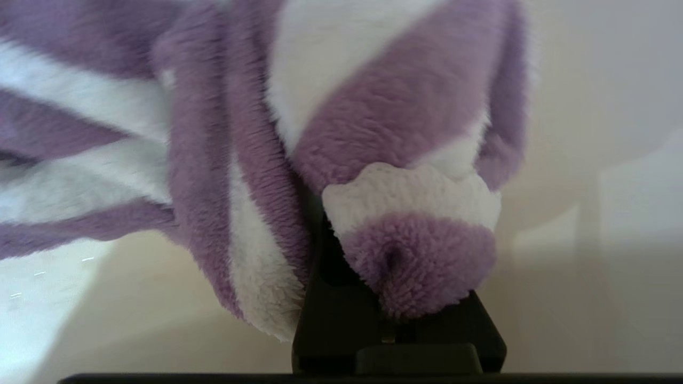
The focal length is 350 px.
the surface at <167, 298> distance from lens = 0.181 m.
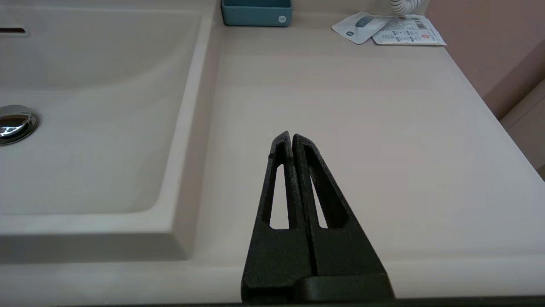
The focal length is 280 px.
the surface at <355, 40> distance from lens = 0.448 m.
